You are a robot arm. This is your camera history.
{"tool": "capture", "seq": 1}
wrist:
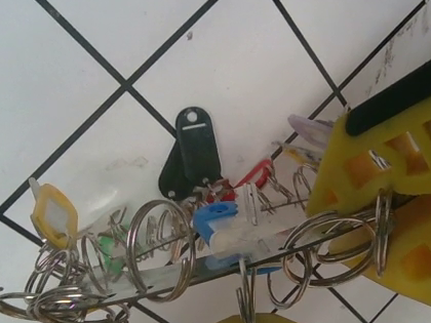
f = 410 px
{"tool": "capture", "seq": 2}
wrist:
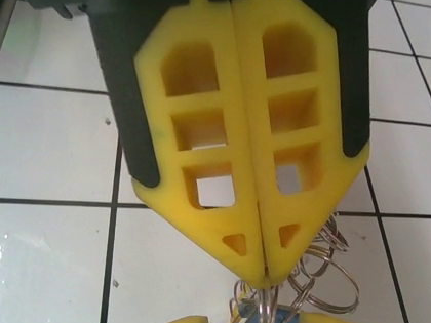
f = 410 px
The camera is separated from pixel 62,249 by 25.5 centimeters.
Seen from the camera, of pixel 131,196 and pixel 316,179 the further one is pixel 131,196.
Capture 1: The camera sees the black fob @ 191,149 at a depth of 25.1 centimeters.
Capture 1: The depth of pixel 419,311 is 37.8 centimeters.
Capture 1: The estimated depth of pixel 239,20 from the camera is 24.3 centimeters.
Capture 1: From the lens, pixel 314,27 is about 25.9 centimeters away.
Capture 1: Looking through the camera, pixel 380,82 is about 28.8 centimeters away.
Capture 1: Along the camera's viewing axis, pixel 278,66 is 25.9 centimeters out.
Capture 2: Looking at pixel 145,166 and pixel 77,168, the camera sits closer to pixel 145,166.
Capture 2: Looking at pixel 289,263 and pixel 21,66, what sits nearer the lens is pixel 289,263.
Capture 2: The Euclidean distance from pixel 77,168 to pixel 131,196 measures 4.3 centimeters.
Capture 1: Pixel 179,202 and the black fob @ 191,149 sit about 3.5 centimeters from each other.
